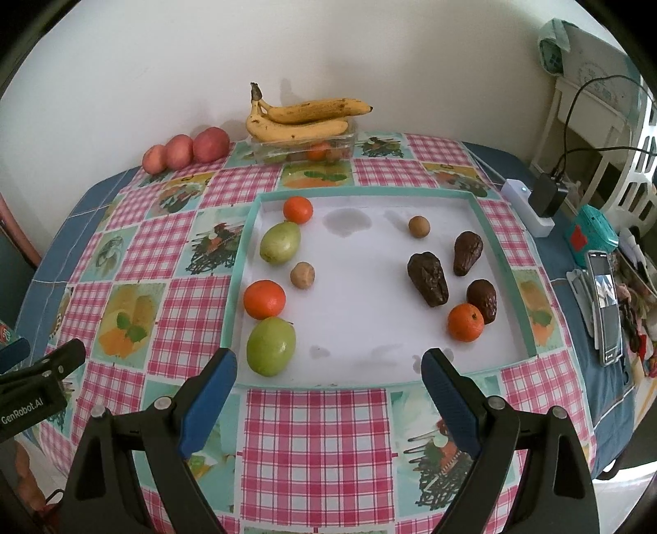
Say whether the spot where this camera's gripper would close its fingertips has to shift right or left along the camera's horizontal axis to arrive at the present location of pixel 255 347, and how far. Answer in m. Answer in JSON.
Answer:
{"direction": "left", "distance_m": 0.059}

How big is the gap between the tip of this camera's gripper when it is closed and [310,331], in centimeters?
10.5

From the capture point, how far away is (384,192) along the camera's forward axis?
1.000 ft

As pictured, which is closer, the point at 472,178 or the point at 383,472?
the point at 383,472

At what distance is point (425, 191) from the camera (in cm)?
29.9

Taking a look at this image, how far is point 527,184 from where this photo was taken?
15.04 inches

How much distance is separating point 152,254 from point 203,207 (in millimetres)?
107

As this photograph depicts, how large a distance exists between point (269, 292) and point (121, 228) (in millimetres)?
370

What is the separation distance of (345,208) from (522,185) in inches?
13.27

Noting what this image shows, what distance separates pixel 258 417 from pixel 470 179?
1.531 feet

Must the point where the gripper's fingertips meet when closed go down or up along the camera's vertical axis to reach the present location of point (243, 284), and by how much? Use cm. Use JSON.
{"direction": "up", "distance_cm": 3.4}

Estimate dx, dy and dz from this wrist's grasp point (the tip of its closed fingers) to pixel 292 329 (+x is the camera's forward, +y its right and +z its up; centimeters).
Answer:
(7.9, -3.0, -0.3)

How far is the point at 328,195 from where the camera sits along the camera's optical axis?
12.22 inches

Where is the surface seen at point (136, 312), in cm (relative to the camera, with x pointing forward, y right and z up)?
(25.2, -24.2, -3.8)

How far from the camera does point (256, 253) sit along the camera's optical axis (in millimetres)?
289

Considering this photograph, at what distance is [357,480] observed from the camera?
0.154 m

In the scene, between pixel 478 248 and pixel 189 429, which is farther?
pixel 478 248

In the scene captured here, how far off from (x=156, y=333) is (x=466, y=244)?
1.197 ft

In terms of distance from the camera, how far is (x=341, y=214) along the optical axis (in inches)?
12.34

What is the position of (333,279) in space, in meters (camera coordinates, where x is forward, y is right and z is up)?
(0.262, 0.006, 0.003)

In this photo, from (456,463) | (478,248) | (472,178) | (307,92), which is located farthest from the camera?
(307,92)

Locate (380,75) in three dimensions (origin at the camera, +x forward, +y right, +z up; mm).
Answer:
(372, 108, 415)

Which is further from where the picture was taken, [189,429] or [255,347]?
[255,347]

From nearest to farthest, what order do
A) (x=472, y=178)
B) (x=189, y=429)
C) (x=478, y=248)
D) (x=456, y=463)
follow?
(x=189, y=429) < (x=456, y=463) < (x=478, y=248) < (x=472, y=178)

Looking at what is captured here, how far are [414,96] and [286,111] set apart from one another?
27.6 cm

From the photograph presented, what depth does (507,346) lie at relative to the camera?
0.209 m

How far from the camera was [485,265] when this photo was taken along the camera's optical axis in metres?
0.261
